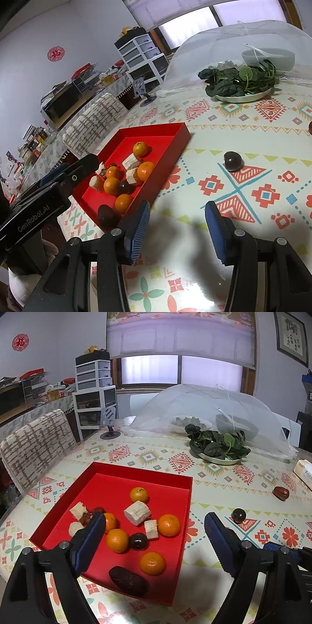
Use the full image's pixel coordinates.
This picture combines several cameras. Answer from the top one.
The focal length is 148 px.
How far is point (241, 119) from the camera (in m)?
0.263
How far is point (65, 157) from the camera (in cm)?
103.0
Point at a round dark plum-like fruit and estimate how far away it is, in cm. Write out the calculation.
Location: (232, 161)
Endpoints: (234, 151), (234, 172)
Apparent span = 172 - 151 = 21 px
Physical span ≈ 2.8 cm
Distance = focal length × physical span / apparent span = 148 × 2.8 / 21 = 19.7 cm
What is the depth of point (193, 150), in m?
0.264
